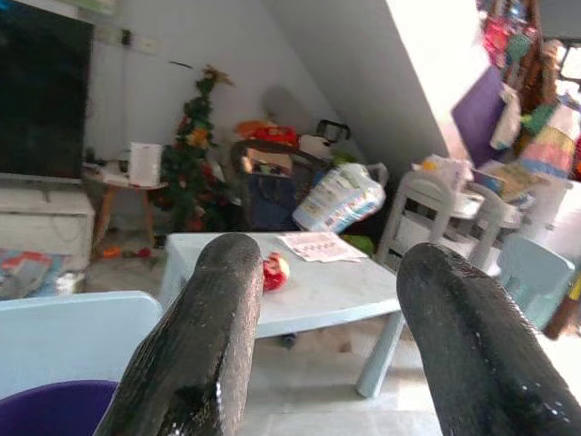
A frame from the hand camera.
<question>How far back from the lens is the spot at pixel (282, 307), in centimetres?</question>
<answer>107.7</answer>
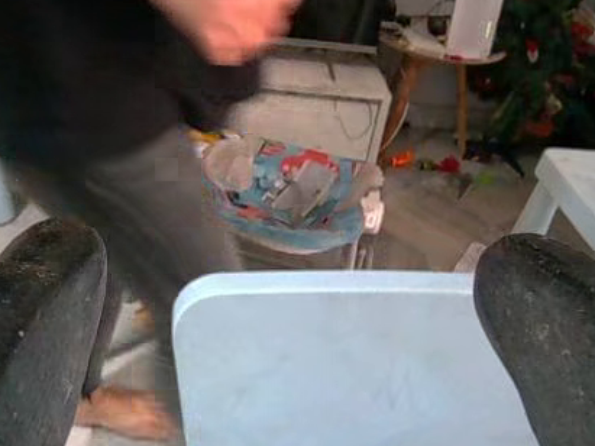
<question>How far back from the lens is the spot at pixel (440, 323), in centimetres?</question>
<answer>45.3</answer>
